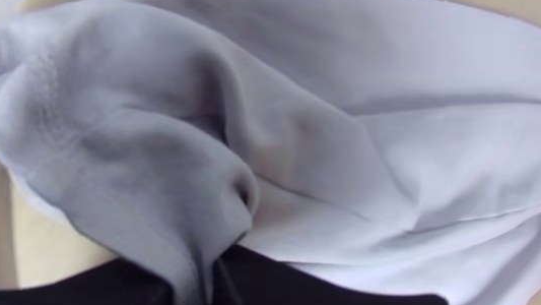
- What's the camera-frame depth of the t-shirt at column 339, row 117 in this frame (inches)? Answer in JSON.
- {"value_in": 5.5}
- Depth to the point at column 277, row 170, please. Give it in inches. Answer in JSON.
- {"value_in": 5.1}
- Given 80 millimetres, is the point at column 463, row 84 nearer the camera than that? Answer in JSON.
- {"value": false}
